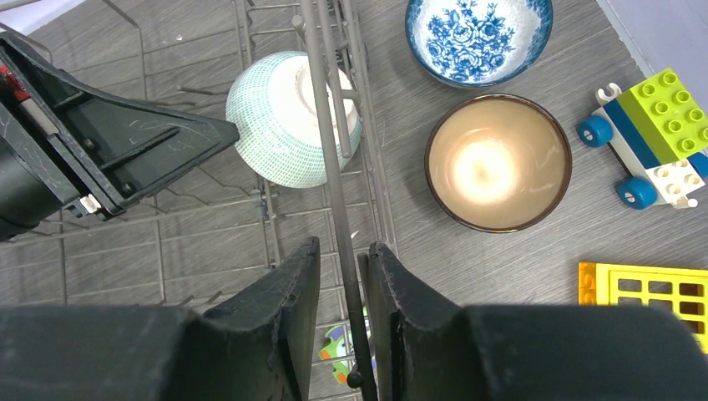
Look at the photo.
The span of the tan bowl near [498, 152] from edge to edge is 11 cm.
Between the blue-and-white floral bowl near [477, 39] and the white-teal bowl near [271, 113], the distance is 22 cm.
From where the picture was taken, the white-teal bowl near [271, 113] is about 25 cm away.
